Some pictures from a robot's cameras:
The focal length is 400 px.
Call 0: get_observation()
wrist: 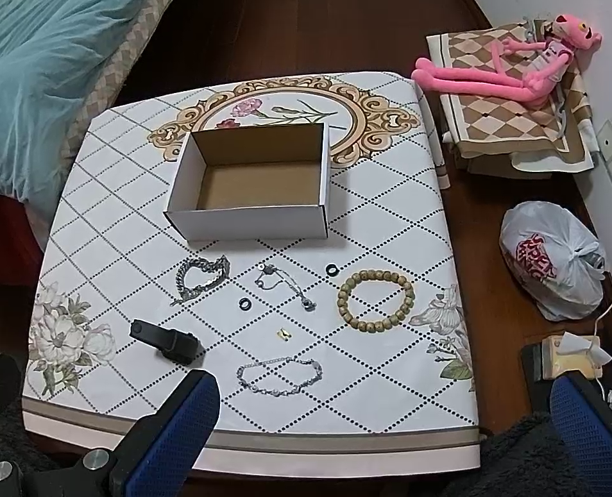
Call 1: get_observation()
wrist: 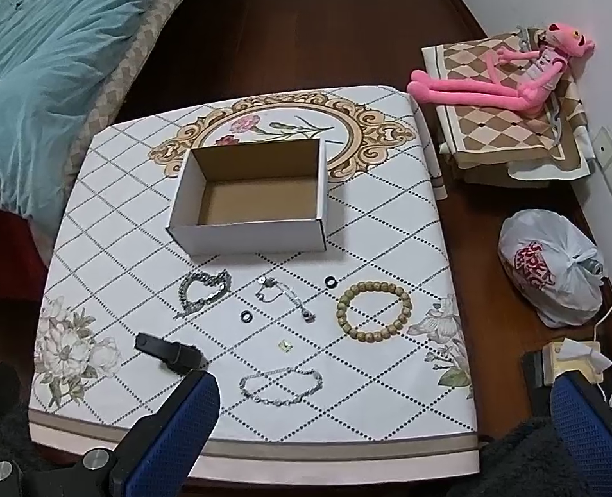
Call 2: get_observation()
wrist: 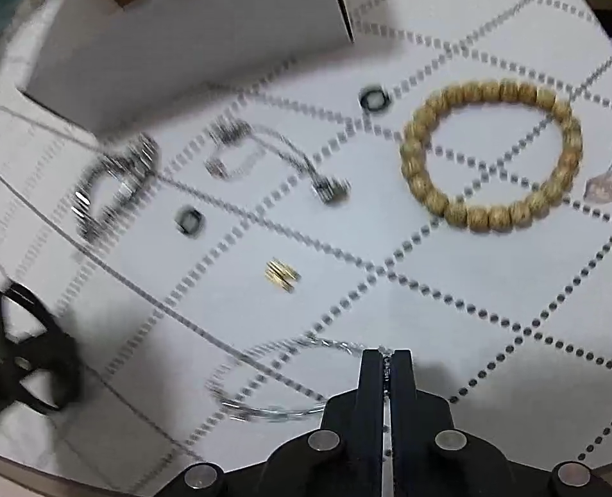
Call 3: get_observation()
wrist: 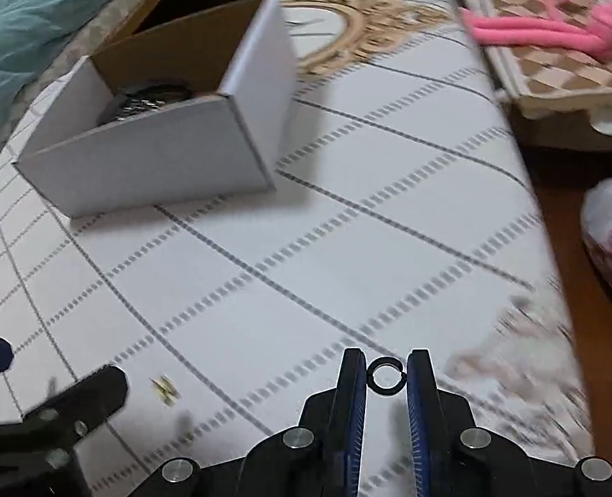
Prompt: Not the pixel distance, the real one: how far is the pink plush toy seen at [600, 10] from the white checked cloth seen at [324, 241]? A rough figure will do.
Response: ~65 centimetres.

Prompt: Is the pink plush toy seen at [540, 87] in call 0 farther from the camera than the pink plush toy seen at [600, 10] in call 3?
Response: Yes.

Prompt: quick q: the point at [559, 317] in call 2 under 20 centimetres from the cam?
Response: Yes.

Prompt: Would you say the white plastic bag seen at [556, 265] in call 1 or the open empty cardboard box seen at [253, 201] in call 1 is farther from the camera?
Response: The white plastic bag.

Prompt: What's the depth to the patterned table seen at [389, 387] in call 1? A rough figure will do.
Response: ~38 centimetres.

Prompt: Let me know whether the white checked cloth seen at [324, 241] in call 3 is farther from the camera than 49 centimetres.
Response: No.

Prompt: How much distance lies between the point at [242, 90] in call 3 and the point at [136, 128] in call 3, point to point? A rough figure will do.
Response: ~6 centimetres.

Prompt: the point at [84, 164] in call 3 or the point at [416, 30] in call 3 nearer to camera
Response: The point at [84, 164] in call 3.

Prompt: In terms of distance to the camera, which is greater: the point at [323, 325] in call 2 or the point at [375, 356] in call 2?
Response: The point at [323, 325] in call 2.

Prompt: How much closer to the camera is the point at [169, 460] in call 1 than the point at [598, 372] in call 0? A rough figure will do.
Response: 56 centimetres.

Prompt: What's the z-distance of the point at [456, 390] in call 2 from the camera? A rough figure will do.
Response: ~14 centimetres.

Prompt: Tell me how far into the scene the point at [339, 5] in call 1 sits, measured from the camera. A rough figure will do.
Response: ~159 centimetres.

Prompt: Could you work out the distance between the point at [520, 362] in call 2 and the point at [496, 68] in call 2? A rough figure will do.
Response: ~13 centimetres.

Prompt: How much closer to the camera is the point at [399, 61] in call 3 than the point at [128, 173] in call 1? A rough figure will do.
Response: 32 centimetres.

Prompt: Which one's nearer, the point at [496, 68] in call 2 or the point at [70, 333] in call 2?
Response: The point at [496, 68] in call 2.

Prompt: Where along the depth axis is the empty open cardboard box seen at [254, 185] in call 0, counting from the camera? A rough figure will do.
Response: ~51 centimetres.

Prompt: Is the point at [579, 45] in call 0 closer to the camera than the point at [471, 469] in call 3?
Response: No.

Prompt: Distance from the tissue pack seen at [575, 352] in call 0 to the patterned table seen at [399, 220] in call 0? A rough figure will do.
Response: ~54 centimetres.

